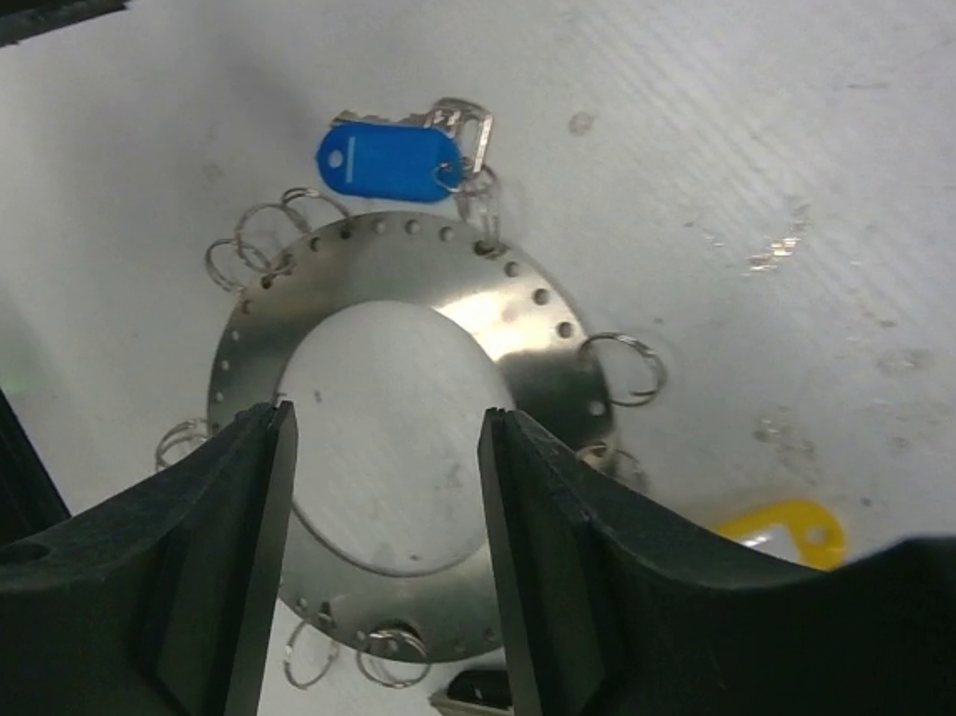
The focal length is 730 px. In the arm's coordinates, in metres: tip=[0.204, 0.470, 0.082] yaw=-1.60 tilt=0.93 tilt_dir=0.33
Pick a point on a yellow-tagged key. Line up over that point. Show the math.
Yellow-tagged key: at (791, 533)
Spot straight below the gripper: (491, 386)
Error right in the picture ≈ 0.079 m
Error up in the picture ≈ -0.034 m
Picture right, in the arm's axes = (cos(yaw), sin(yaw)) = (cos(-1.60), sin(-1.60)) = (-0.029, -1.000)
Picture up, in the arm's axes = (-sin(yaw), cos(yaw)) = (1.000, -0.029)
Move = error right × picture right + error up × picture up = 0.079 × (-0.029, -1.000) + (-0.034) × (1.000, -0.029) = (-0.036, -0.078) m
Goal = tip + move = (0.204, 0.470) + (-0.036, -0.078) = (0.168, 0.392) m
Length of the move = √((-0.036)² + (-0.078)²) = 0.086 m
Lined up already (within 0.02 m)? 0.086 ≥ 0.02, so no
